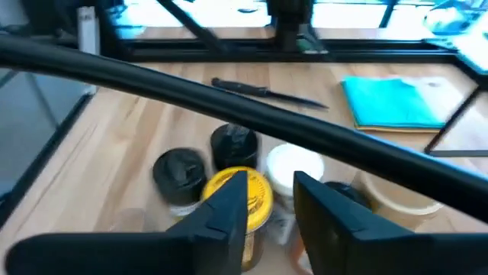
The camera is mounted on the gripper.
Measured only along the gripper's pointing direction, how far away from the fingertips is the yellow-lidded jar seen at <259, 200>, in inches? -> 2.0 in
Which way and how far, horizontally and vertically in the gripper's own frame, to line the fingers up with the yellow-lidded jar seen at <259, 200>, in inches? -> left 0.1 in / down 1.8 in
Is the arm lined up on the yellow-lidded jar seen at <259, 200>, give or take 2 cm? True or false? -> false
